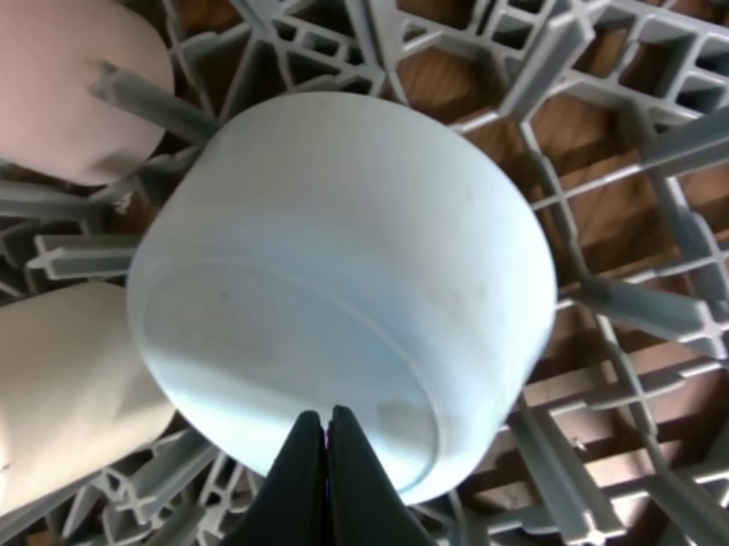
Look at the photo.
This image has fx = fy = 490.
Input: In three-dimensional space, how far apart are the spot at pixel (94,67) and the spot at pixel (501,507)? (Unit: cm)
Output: 22.7 cm
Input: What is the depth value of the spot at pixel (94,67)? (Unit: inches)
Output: 5.9 in
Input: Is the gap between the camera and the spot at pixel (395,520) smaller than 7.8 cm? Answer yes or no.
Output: yes
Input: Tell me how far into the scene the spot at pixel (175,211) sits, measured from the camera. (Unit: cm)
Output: 11.3 cm
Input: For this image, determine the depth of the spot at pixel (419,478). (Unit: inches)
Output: 4.5 in
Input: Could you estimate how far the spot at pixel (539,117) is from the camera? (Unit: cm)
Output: 20.1 cm
